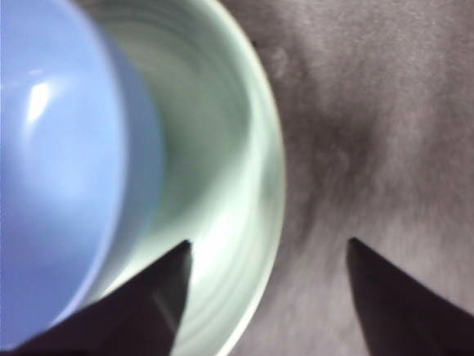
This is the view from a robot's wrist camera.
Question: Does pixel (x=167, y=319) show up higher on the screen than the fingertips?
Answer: no

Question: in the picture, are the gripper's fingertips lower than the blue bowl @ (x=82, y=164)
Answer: yes

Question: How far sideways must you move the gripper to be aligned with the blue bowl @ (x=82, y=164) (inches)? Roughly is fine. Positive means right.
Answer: -4

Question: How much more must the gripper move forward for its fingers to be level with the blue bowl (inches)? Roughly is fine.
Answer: 3

